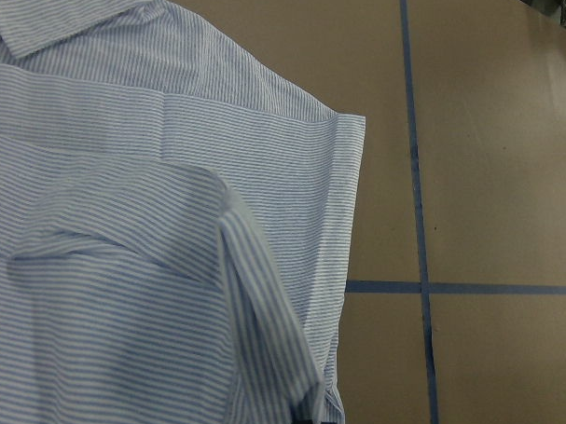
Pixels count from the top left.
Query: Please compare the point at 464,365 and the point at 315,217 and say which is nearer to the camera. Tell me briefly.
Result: The point at 315,217, it seems.
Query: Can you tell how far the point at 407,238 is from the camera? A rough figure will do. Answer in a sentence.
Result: It's 395 mm away.
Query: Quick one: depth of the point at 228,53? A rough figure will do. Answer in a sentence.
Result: The point at 228,53 sits about 333 mm away.
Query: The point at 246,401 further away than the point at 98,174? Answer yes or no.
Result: no
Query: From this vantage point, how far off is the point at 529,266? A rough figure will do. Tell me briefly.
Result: Depth: 487 mm.
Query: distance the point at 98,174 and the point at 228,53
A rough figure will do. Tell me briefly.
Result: roughly 143 mm
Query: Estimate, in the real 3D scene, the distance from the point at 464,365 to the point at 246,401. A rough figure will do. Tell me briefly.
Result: Somewhere around 299 mm.
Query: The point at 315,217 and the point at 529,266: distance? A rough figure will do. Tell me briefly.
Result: Estimated: 303 mm.
